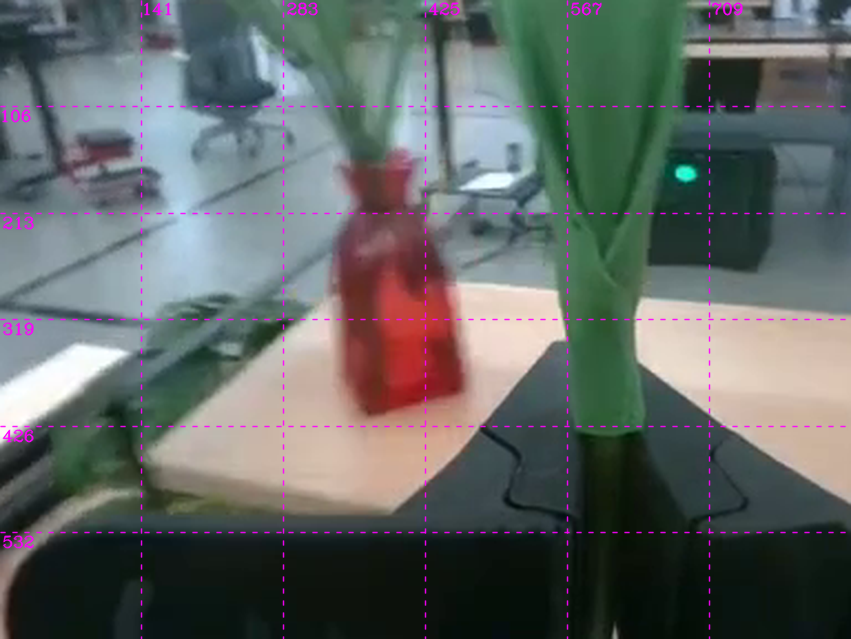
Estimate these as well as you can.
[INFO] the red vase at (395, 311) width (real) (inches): 1.9
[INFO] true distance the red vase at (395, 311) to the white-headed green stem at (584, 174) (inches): 9.8
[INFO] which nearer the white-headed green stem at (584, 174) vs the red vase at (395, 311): white-headed green stem
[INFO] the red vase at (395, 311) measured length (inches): 4.2
